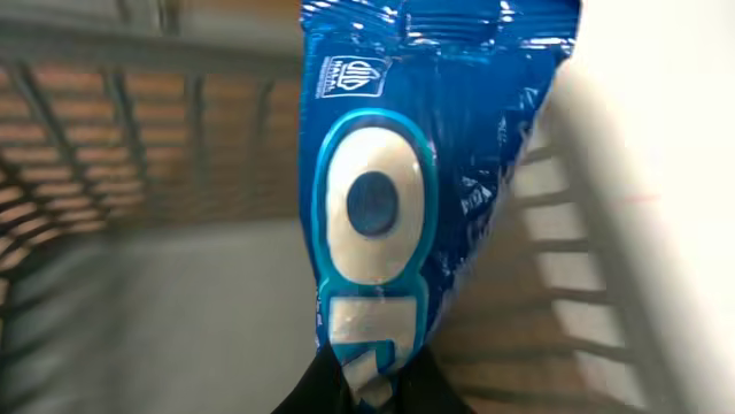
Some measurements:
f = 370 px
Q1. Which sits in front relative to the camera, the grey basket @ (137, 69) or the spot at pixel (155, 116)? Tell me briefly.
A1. Looks like the grey basket @ (137, 69).

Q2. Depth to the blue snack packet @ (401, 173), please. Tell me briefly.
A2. I'd say 6.6 cm.

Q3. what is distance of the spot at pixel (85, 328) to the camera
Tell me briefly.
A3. Somewhere near 30.9 cm.

